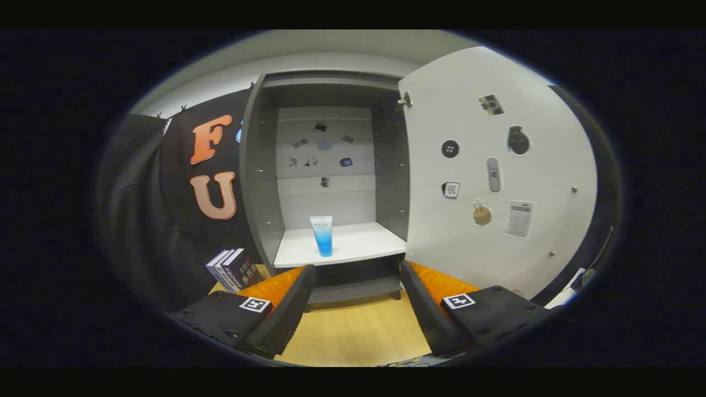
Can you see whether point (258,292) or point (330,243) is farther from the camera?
Point (330,243).

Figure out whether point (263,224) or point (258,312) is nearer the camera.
Point (258,312).

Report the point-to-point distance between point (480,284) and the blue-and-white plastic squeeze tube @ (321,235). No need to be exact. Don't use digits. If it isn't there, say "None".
Fourteen inches.

